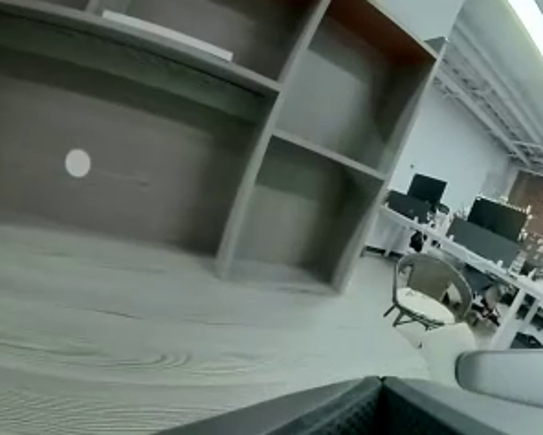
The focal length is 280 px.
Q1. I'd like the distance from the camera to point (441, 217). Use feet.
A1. 8.4 feet.

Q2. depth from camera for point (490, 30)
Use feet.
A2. 6.0 feet.

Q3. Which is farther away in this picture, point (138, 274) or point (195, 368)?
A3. Point (138, 274).

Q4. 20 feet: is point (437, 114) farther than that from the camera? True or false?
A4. False.

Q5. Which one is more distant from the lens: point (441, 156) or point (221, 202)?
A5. Point (441, 156).

